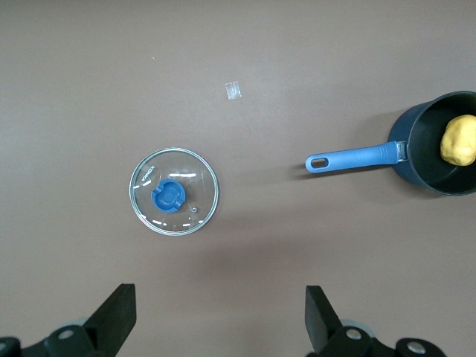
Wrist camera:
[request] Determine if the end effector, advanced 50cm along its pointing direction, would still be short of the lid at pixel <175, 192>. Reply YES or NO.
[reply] NO.
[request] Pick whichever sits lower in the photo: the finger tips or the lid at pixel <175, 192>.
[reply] The finger tips.
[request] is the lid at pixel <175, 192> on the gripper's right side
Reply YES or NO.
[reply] NO.
